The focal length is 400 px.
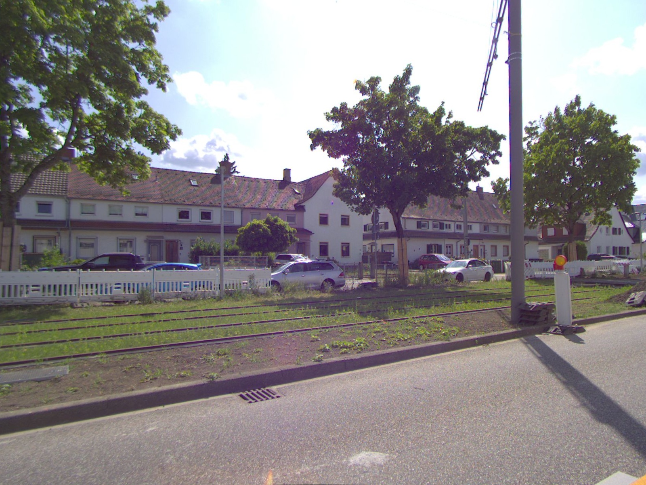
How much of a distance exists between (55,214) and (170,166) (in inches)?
413

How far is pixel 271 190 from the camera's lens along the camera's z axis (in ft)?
126

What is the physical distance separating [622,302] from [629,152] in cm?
2094

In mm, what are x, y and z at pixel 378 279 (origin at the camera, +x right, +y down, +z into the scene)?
(2805, 1793, 19960)

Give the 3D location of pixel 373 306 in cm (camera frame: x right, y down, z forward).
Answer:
(145, 176, 1142)

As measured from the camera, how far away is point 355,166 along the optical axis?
20713 mm

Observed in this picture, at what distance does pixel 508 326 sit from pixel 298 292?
8.49m

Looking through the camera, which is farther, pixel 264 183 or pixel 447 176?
pixel 264 183

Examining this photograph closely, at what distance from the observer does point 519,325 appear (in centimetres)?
798

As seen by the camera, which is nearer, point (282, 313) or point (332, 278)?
point (282, 313)

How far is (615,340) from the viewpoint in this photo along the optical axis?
6983 millimetres

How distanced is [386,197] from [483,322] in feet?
35.7

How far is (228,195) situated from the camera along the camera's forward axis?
113 feet

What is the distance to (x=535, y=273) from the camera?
79.0ft

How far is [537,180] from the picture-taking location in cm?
2556

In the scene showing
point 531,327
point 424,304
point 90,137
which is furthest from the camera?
point 90,137

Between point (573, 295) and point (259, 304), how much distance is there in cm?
1080

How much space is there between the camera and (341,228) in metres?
39.5

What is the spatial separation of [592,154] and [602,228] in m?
42.1

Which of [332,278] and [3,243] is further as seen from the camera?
[332,278]

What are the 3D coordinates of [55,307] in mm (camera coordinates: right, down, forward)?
(-7397, 1726, 10902)

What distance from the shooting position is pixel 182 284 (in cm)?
1393

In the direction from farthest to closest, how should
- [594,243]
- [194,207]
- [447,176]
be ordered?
[594,243], [194,207], [447,176]
